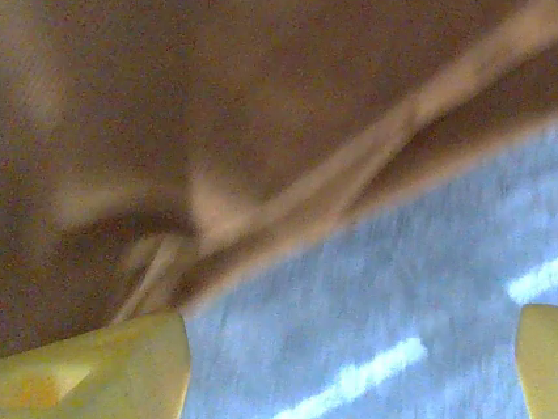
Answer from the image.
Query: From the wrist camera view, how far is the brown cloth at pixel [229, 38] from the fingertips? Reply in plain English.
Result: It's 62 millimetres.
